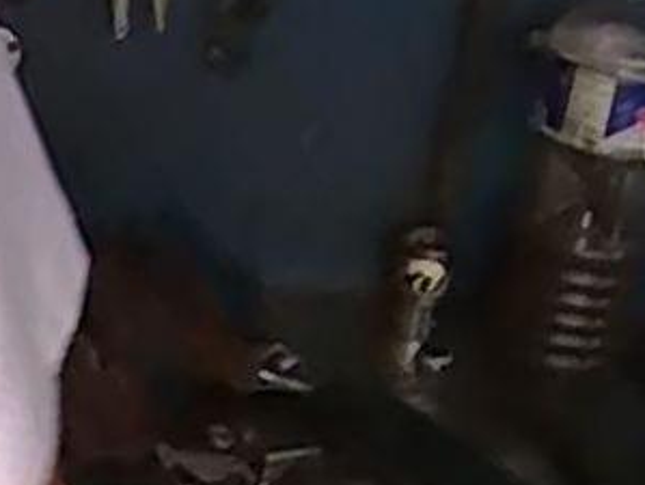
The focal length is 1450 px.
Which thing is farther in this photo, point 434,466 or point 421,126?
point 421,126

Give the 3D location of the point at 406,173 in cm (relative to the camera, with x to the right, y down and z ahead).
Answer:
(6.5, -5.3, 113.1)

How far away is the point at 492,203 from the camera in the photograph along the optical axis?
1082 mm

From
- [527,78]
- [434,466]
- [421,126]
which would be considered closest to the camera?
[434,466]

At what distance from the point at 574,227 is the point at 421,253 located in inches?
4.60

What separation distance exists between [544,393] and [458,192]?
161 mm

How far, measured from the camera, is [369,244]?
1.126 meters

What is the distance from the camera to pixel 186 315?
0.988m

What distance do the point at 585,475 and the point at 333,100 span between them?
357 mm

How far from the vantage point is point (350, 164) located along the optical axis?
1159 mm

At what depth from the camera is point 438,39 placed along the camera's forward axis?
1108mm

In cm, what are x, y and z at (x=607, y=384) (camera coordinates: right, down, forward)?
(21.3, 10.7, 111.8)

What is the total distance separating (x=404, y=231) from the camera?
1118 mm

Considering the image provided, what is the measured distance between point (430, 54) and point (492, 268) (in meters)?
0.169

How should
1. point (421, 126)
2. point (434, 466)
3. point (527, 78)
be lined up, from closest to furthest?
1. point (434, 466)
2. point (527, 78)
3. point (421, 126)

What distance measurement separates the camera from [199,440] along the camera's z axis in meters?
0.828

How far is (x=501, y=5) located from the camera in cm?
105.8

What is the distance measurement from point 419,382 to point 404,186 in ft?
0.501

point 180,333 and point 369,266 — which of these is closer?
point 180,333

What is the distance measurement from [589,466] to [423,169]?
0.258m

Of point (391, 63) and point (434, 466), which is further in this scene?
point (391, 63)

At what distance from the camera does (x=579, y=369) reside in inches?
44.19

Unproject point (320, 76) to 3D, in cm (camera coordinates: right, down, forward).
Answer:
(-0.2, -13.5, 117.9)
